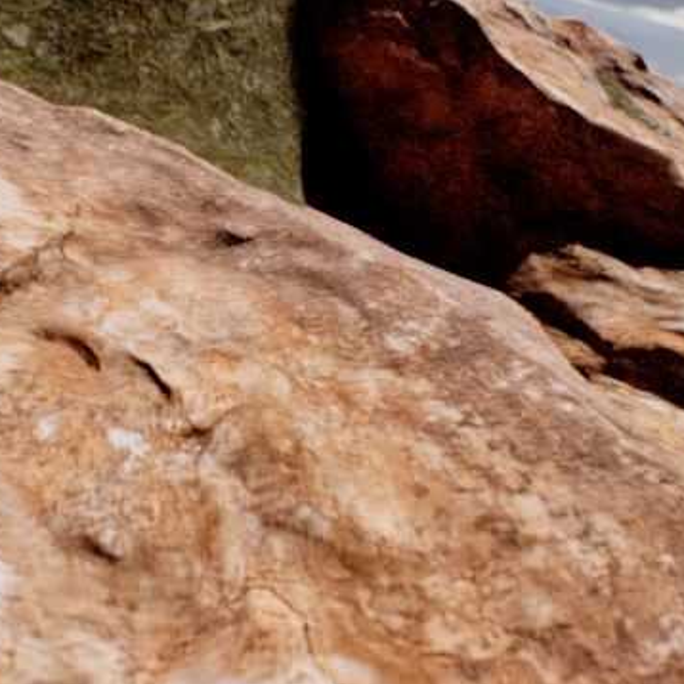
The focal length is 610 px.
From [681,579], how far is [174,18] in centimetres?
2743

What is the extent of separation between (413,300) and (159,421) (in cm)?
787

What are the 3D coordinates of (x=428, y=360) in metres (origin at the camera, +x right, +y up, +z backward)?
(2.07, -0.32, -16.26)

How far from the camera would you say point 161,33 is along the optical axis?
25.8 m

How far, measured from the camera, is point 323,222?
25598mm

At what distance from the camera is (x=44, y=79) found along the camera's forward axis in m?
22.8

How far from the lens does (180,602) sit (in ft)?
36.3

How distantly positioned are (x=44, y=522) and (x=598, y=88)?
40.4 metres

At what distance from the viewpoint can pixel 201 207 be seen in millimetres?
19285

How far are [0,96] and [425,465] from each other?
19.1 meters

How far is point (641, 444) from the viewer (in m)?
15.9

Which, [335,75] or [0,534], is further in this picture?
[335,75]

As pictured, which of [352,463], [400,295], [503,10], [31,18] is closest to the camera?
[352,463]

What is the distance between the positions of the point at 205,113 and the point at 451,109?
1148 centimetres

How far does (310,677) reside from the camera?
422 inches

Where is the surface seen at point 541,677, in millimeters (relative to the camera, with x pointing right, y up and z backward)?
(3119, -5343, -11791)

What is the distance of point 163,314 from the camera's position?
619 inches

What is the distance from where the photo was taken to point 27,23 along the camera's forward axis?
23.9 meters

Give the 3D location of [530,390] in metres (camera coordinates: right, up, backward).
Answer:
(4.43, -1.01, -16.21)

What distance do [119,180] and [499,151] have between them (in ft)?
58.0

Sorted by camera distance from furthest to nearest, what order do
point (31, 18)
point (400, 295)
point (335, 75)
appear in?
point (335, 75) → point (31, 18) → point (400, 295)

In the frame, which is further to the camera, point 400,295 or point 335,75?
point 335,75

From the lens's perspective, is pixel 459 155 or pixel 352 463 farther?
pixel 459 155
